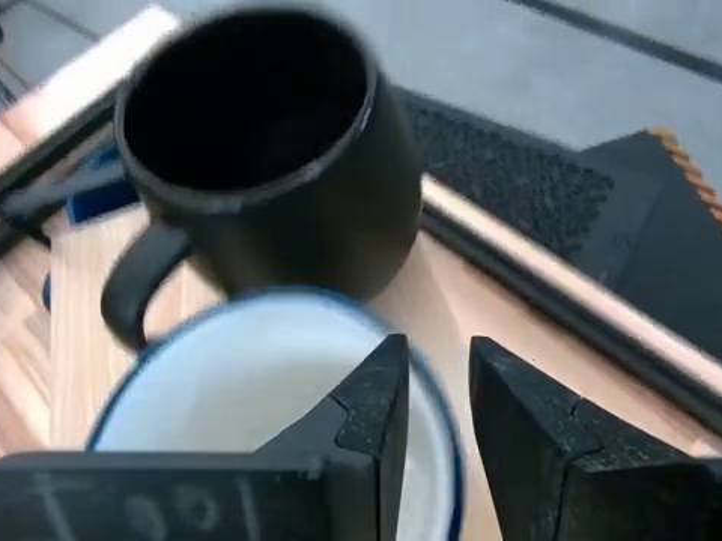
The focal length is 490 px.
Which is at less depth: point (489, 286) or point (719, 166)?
point (489, 286)
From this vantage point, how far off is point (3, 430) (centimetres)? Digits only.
39.1
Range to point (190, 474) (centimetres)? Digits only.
3.5
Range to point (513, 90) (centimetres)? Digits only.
145.0
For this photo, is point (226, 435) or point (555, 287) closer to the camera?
point (226, 435)
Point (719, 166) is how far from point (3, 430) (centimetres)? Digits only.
150.6
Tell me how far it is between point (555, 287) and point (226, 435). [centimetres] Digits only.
27.5
